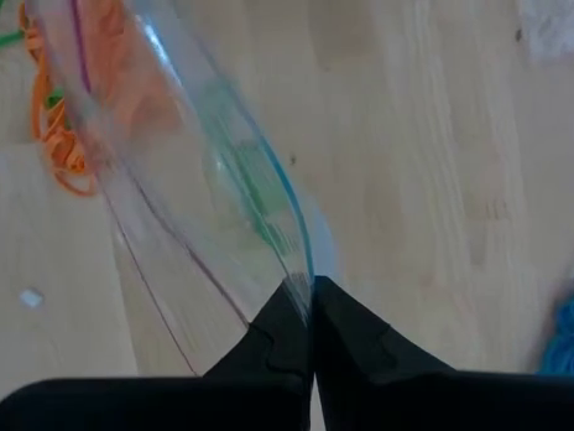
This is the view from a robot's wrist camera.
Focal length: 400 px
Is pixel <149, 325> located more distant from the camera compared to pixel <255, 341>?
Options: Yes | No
Yes
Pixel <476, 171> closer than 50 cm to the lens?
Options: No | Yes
Yes
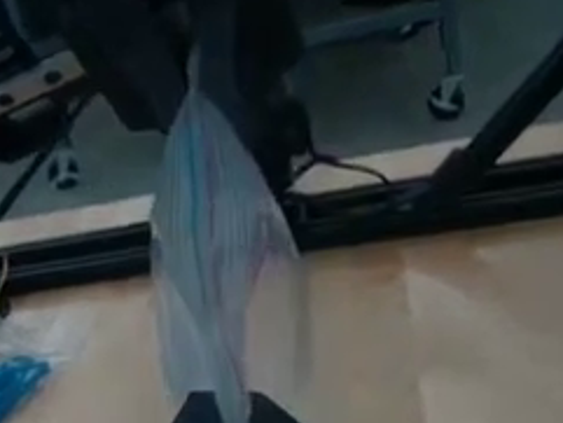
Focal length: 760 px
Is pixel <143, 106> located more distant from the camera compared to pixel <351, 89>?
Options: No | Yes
No
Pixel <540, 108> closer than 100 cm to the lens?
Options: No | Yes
Yes
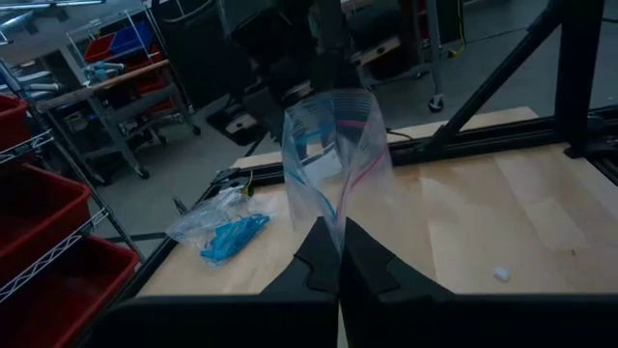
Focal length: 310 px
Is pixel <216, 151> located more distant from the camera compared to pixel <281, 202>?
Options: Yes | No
Yes
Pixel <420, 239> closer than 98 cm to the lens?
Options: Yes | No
Yes
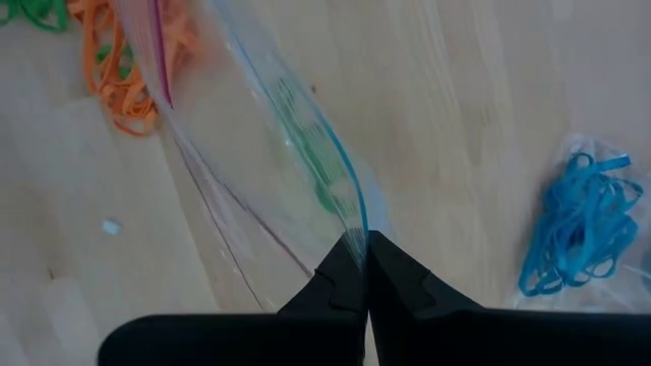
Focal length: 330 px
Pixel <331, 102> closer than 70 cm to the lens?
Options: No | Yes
Yes
